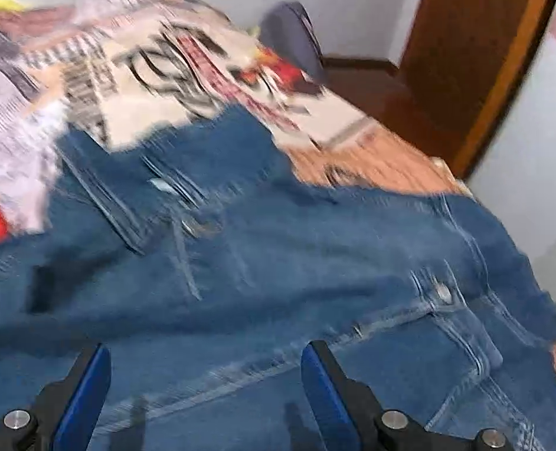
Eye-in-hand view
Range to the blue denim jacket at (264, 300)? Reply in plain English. I'd say 232 millimeters.
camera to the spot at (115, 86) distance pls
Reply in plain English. Depth: 416 millimeters.
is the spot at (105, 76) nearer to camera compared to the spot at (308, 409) nope
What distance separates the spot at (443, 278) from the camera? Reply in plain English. About 292 millimeters from the camera.
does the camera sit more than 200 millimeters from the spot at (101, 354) nope
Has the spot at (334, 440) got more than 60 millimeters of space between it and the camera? yep
